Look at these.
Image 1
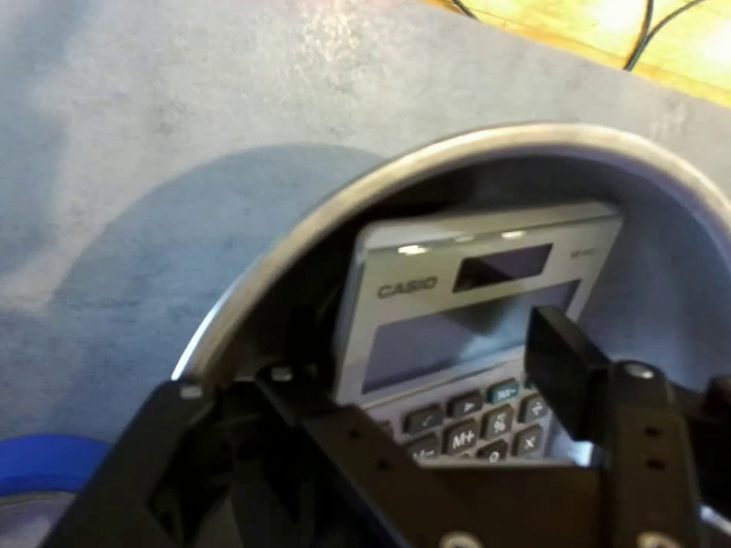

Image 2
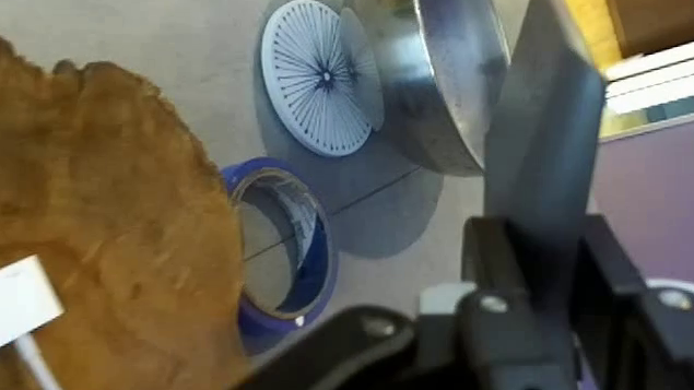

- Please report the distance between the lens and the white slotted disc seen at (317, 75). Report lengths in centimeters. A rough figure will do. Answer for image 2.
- 51 centimetres
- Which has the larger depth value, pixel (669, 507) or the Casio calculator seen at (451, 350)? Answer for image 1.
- The Casio calculator seen at (451, 350)
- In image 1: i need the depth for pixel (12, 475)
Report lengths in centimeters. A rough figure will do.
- 16 centimetres
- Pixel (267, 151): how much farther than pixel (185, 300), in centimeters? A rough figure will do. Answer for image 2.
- 10 centimetres
